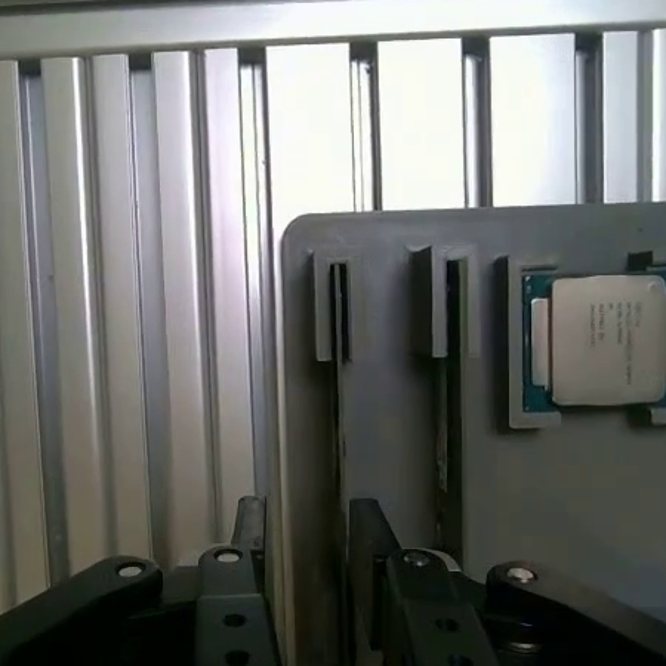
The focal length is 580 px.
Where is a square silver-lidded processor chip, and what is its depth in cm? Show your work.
Location: (607, 317)
Opposite edges: (609, 276), (609, 404)
Size in pixels = 404 - 276 = 128 px
Actual size ≈ 4.2 cm
Distance = focal length · actual size / size in pixels = 580 · 4.2 / 128 = 19.0 cm
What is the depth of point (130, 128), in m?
0.214
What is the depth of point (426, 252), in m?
0.188
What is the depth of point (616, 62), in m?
0.207
